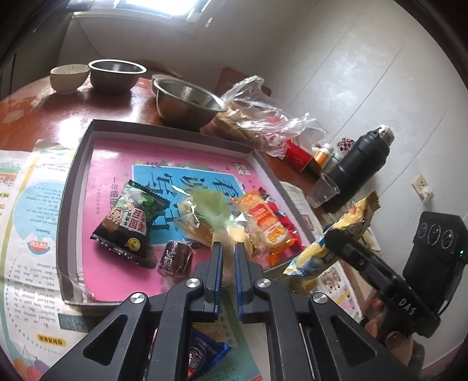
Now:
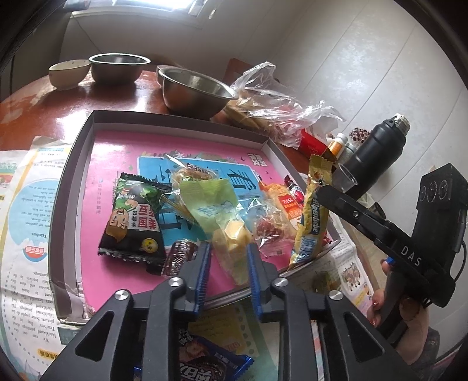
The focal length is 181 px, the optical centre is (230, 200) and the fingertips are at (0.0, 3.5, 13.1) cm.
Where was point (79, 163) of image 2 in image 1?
[80, 169]
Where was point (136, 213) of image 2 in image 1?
[130, 215]
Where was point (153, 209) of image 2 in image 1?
[146, 216]
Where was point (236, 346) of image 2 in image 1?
[216, 335]
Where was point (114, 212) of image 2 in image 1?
[113, 209]
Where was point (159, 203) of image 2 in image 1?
[154, 212]
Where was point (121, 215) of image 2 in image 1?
[118, 213]
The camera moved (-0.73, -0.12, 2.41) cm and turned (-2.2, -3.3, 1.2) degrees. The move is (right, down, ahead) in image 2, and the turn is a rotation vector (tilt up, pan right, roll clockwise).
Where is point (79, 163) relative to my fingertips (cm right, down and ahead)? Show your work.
Same point in image 1: (80, 169)
Lens distortion: large, but it has little effect on this depth
Without the rotation = (80, 169) rotated by (2.2, 3.3, -1.2) degrees = (95, 166)
Disparity in x = 95 - 79 = 16 px
Pixels from centre = 95 - 230 = -135 px
Depth = (focal length * move right - pixels from centre * move ahead) / disparity = (181 * (-0.73) - (-135) * 2.41) / 16 = (-132.13 - (-325.35)) / 16 = 193.22 / 16 = 12.1 cm
Right of the camera: about -14.0 cm
Down from the camera: about -3.4 cm
From the fingertips = (right, down, depth) - fingertips = (-14.0, -3.4, 12.1) - (0.0, 3.5, 13.1) = (-14.0, -6.9, -1.0) cm
Between the fingers? no
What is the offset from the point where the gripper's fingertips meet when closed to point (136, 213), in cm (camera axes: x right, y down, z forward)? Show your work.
Same point in image 1: (130, 215)
Lens distortion: too large to triangulate
Depth: about 11.9 cm
Right of the camera: about -6.8 cm
Down from the camera: about 0.9 cm
From the fingertips = (right, down, depth) - fingertips = (-6.8, 0.9, 11.9) - (0.0, 3.5, 13.1) = (-6.8, -2.6, -1.2) cm
Between the fingers? no
